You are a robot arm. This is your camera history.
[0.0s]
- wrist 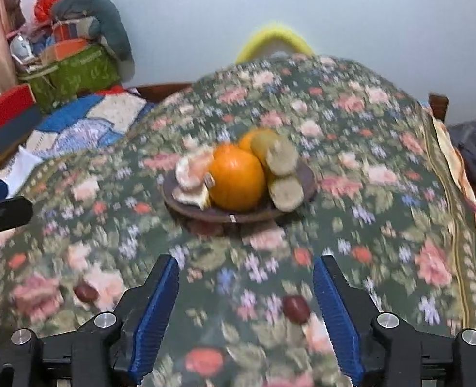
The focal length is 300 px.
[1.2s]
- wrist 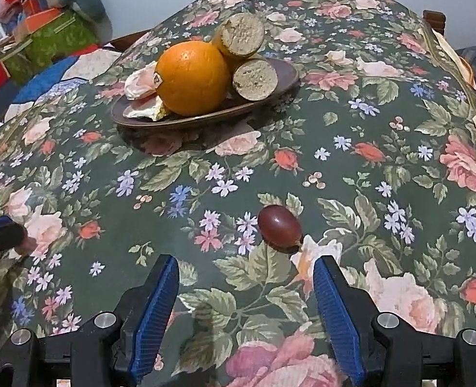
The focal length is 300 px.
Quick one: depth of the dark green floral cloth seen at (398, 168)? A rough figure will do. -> 8 in.
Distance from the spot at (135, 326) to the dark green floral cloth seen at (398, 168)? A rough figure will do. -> 8 in.
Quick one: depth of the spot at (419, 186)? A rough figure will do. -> 7 in.
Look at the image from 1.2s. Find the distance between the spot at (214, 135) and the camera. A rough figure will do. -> 10 in.
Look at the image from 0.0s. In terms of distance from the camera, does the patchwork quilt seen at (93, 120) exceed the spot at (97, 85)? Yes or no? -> No.
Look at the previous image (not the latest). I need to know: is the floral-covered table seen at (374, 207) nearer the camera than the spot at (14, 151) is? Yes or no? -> Yes.
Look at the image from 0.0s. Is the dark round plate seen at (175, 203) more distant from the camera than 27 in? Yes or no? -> No.
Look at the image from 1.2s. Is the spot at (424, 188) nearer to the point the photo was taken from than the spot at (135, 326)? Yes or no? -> No.
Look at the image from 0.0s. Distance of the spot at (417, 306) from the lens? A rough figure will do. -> 9 in.
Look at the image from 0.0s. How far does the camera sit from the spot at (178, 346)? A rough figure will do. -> 9 in.
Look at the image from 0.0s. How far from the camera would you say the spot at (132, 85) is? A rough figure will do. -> 70 in.
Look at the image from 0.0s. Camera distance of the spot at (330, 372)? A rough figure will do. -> 8 in.
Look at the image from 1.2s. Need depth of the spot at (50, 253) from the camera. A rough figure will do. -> 7 in.
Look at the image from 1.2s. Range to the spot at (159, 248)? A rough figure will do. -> 7 in.
